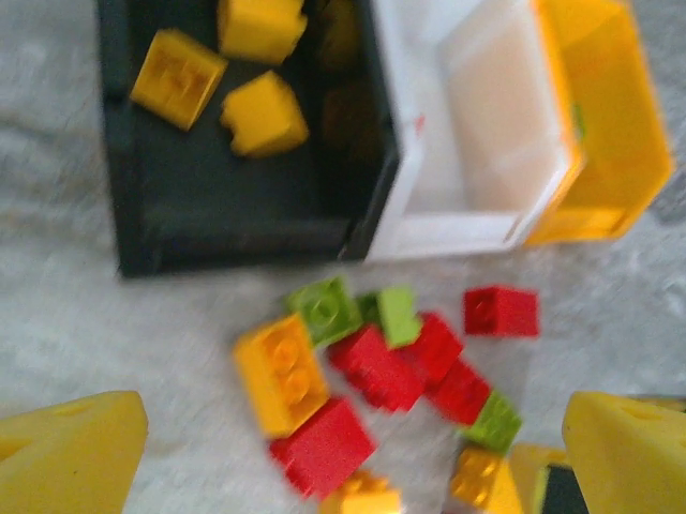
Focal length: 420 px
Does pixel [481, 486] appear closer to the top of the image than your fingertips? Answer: No.
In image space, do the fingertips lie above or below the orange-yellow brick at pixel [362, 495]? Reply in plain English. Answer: In the photo, the fingertips are above the orange-yellow brick at pixel [362, 495].
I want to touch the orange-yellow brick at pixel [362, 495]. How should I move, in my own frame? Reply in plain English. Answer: Head 0.2 in to the right, 4.7 in down and 2.6 in forward.
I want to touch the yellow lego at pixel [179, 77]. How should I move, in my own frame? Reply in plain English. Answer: Head 3.5 in to the left, 2.5 in up and 6.4 in forward.
